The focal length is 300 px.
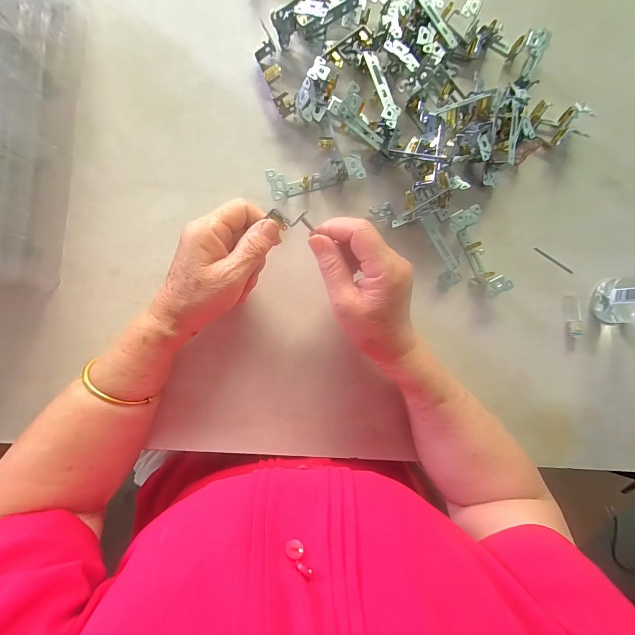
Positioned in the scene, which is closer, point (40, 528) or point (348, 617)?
point (348, 617)

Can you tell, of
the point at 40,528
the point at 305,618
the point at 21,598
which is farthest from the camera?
the point at 40,528

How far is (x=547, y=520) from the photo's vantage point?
0.919ft

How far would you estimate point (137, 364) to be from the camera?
25.9cm

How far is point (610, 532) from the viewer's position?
4.407 feet

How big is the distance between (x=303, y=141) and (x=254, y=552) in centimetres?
38.2

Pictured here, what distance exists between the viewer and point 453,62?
373mm

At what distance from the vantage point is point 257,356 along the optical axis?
1.107 ft

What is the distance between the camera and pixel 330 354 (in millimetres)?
346

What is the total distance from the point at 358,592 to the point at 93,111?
47.9cm

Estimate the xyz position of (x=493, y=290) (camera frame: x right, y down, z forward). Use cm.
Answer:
(20.4, -3.1, 35.2)

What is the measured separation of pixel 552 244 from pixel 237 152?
0.400 m

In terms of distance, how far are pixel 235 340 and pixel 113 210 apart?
18.5 centimetres

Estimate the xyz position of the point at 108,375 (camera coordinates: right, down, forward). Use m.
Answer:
(-0.175, 0.049, 0.256)

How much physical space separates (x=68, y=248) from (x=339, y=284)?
0.289 meters

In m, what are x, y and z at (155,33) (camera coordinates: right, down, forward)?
(-0.176, -0.309, 0.333)

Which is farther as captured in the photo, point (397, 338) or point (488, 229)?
point (488, 229)

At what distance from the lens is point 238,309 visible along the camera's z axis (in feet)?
1.095

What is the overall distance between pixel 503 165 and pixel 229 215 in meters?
0.316

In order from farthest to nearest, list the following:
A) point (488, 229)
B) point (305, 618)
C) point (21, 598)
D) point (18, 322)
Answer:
1. point (488, 229)
2. point (18, 322)
3. point (21, 598)
4. point (305, 618)

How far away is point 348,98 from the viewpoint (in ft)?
1.013

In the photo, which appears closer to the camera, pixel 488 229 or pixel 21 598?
pixel 21 598

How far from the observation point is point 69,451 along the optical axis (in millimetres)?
248
